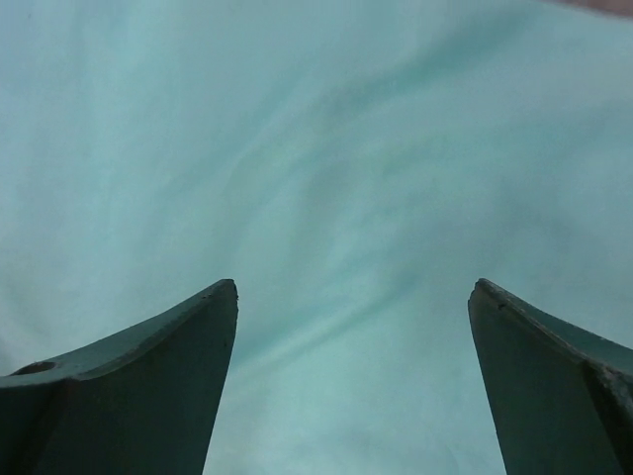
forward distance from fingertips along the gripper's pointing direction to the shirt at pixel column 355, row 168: 10 cm
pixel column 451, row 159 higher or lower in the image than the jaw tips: higher
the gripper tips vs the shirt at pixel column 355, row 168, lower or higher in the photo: lower
